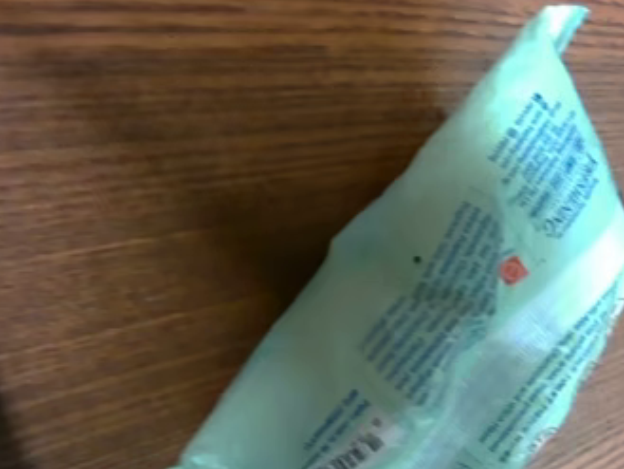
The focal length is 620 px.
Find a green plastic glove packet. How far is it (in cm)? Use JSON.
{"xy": [397, 401], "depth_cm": 11.3}
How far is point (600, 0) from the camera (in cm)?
17.1
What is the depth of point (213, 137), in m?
0.115
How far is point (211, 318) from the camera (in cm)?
12.1
